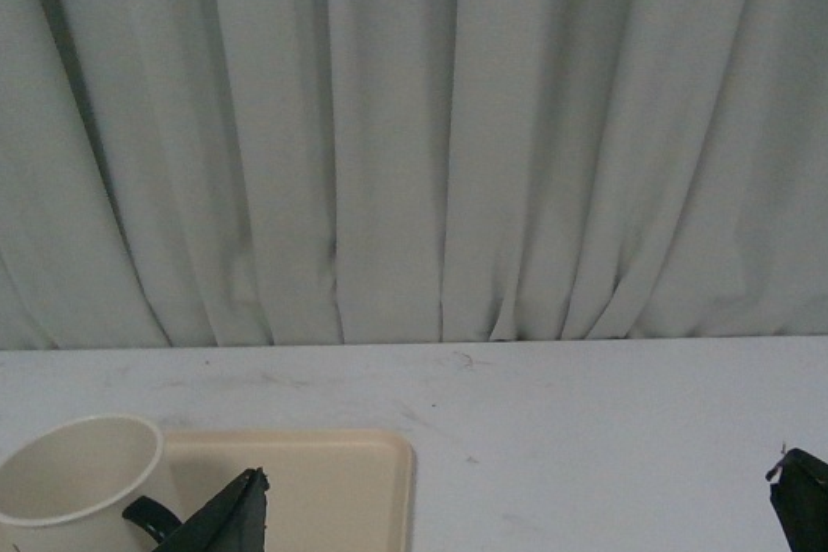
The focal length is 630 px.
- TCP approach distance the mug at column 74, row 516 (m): 0.152
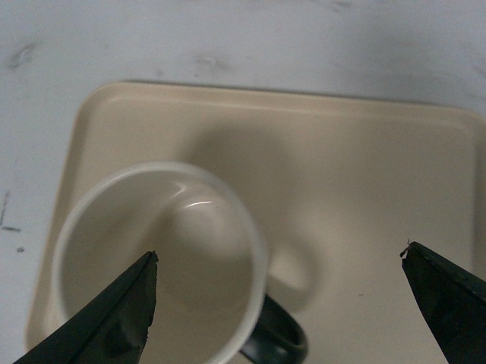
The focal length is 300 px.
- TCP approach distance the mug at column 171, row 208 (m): 0.099
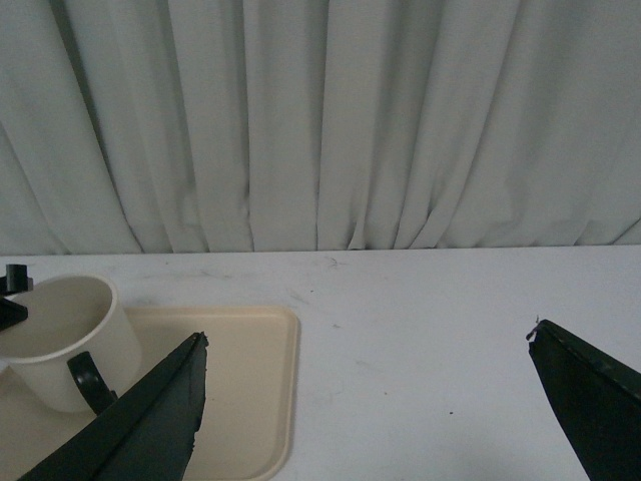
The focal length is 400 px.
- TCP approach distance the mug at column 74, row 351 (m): 0.156
